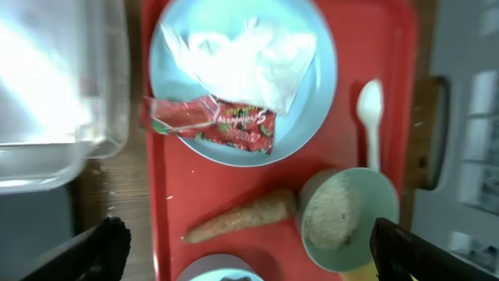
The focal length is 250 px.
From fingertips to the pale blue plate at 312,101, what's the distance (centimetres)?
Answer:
21.0 cm
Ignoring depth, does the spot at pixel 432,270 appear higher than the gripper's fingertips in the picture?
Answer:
No
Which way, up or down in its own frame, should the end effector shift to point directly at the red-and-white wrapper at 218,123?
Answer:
Down
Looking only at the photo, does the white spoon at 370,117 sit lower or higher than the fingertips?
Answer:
Higher
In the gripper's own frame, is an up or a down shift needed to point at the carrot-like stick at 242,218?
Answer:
Down
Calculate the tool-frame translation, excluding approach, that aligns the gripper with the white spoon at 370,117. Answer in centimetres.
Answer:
14.4 cm right / 3.3 cm down
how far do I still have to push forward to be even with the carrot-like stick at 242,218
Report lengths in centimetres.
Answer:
12.8 cm
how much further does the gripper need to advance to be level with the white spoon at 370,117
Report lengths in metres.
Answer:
0.210 m
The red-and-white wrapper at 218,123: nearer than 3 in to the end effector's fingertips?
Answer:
No
